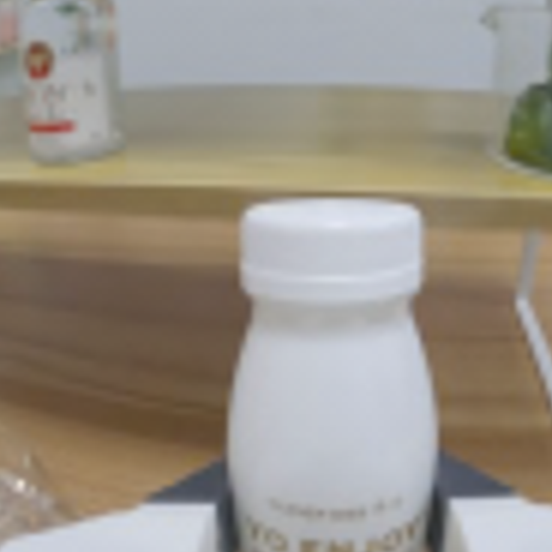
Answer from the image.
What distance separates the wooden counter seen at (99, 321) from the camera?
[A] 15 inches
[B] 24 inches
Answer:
[A]
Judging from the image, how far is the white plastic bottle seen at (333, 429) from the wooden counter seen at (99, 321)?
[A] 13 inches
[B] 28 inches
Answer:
[A]
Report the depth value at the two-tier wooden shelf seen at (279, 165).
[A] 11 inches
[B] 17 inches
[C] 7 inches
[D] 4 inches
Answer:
[C]
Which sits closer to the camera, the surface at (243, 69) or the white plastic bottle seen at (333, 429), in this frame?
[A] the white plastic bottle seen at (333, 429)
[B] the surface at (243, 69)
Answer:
[A]
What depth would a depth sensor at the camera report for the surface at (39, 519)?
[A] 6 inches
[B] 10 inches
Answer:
[A]
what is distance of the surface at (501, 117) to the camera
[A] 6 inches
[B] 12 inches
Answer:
[A]
